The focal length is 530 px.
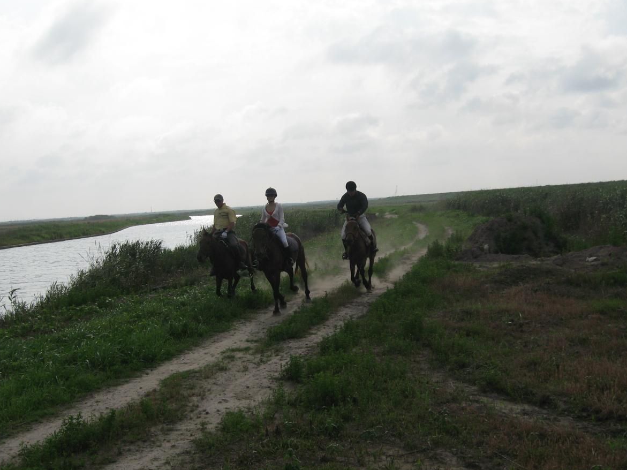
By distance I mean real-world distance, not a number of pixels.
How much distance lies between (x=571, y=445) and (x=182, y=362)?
6.20 metres

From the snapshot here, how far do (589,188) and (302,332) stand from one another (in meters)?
39.1

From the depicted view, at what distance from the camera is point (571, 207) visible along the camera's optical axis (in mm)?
25444

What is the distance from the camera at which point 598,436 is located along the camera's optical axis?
5432 mm

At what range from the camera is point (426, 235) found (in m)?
30.6

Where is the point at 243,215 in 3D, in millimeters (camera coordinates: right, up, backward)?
(-4501, 1240, -34939)

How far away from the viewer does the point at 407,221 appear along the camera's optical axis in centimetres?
4399

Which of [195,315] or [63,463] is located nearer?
[63,463]

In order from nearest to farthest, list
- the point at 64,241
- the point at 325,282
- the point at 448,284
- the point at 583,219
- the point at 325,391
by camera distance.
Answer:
the point at 325,391, the point at 448,284, the point at 325,282, the point at 583,219, the point at 64,241

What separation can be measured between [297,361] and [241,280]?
10.4 meters

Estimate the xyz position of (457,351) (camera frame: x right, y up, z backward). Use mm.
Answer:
(2254, -1827, -8308)

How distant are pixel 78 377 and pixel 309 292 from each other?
24.4 ft

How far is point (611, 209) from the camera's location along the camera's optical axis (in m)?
22.4

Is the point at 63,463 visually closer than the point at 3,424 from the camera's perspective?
Yes

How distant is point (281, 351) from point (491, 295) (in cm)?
543

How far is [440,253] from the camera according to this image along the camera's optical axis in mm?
19103

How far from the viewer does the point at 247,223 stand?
30.9m

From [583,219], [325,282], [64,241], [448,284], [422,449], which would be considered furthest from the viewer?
[64,241]

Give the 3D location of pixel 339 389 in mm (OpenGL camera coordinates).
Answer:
(318, -1881, -6550)

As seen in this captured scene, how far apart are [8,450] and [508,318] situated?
8.06 meters

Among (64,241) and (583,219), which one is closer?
(583,219)

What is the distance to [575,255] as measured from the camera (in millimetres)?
15218

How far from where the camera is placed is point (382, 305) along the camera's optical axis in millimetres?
11570
